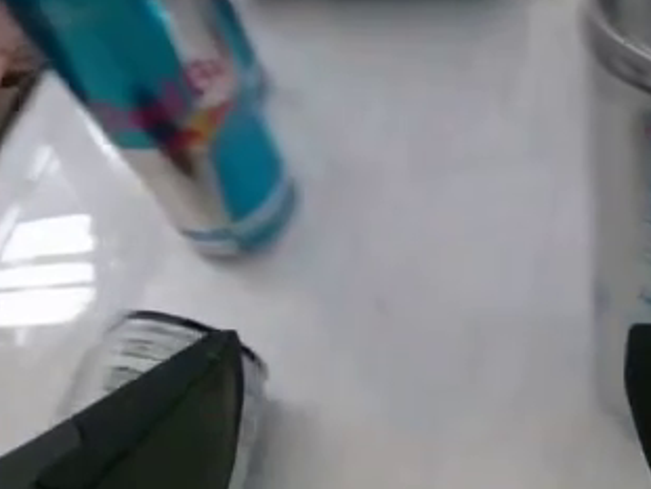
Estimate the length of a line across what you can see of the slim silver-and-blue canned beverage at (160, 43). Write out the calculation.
Physical span ≈ 5.1 cm
Opposite edges: (85, 104), (213, 2)
Span in pixels = √((213 − 85)² + (104 − 2)²) = 164 px
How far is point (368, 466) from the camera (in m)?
0.21
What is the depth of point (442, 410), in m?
0.21
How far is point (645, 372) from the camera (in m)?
0.10
